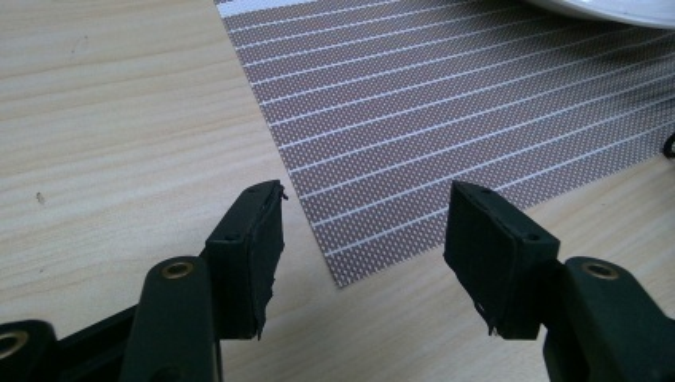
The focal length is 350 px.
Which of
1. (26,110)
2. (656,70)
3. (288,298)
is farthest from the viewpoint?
(656,70)

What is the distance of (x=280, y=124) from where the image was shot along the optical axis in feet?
0.503

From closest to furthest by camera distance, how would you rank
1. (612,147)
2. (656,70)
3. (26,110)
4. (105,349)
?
(105,349) → (26,110) → (612,147) → (656,70)

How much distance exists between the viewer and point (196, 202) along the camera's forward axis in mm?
134

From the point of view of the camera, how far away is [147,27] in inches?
6.83

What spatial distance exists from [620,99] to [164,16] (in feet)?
0.801

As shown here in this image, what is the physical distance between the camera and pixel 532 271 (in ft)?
0.233

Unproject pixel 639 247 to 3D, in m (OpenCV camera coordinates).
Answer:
(0.126, 0.024, 0.142)

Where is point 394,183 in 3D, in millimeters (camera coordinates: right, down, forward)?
(25, -3, 146)

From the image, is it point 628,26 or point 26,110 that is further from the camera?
point 628,26

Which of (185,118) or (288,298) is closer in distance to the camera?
(288,298)

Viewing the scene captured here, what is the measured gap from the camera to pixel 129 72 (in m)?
0.159

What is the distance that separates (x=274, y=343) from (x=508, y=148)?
5.15 inches

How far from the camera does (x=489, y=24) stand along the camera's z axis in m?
0.201

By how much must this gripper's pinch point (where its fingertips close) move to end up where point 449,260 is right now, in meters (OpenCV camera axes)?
(0.022, 0.013, -0.013)

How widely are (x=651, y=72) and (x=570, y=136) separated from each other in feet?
0.263

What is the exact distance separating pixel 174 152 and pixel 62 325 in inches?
2.80

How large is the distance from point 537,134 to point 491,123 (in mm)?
23

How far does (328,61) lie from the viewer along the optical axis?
17.4cm

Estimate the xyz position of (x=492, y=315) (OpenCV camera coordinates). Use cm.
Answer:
(3.6, 2.9, 7.9)

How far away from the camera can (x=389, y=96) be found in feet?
0.549

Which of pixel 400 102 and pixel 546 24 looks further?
pixel 546 24

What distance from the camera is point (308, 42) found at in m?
0.179

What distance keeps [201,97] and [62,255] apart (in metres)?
0.082

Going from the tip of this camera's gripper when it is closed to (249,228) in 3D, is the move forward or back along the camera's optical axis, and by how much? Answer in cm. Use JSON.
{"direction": "back", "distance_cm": 3.7}

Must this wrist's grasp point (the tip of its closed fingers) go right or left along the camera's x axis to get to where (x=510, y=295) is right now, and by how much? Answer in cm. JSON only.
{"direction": "right", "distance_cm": 2.6}

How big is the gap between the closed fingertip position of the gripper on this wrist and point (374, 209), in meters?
0.028
